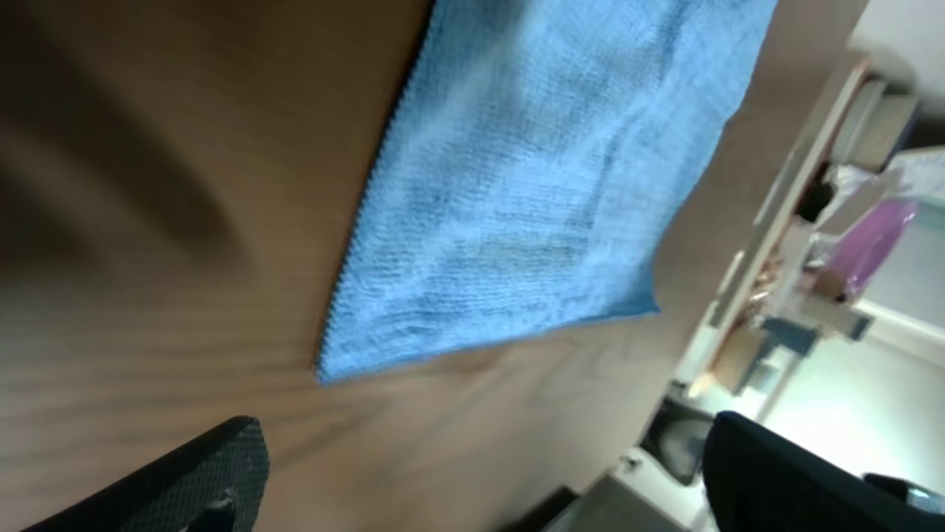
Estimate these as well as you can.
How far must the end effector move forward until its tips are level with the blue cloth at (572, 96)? Only counting the approach direction, the blue cloth is forward of the fingertip plane by 13.5 centimetres.
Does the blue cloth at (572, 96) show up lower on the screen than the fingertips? No.
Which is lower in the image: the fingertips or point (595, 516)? In the image, point (595, 516) appears lower than the fingertips.
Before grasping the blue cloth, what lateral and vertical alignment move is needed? In the wrist camera view, aligning the jaws with the blue cloth takes a move of 3.9 centimetres right and 4.9 centimetres up.
